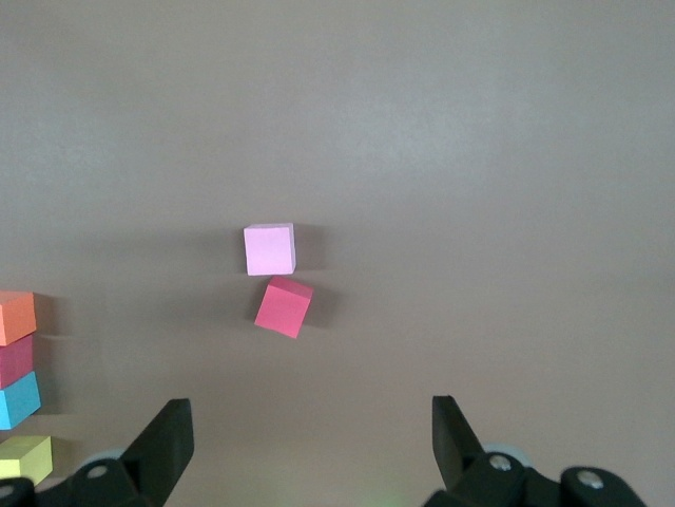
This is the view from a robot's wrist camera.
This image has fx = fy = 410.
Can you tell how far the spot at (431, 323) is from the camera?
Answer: 60.9cm
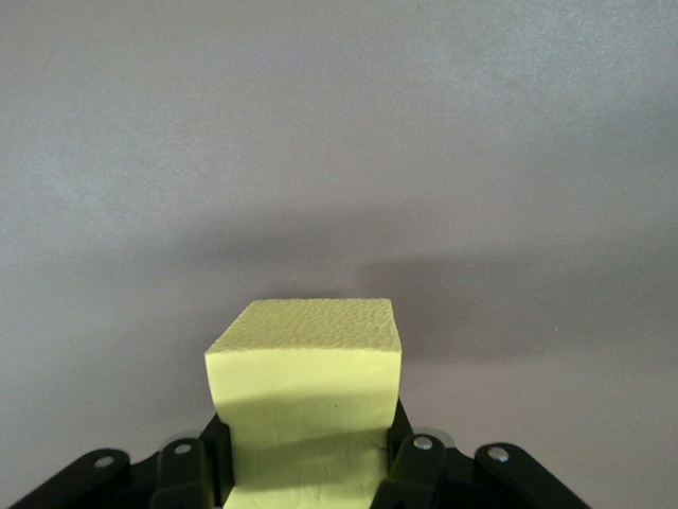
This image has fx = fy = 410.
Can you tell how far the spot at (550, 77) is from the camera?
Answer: 20.1cm
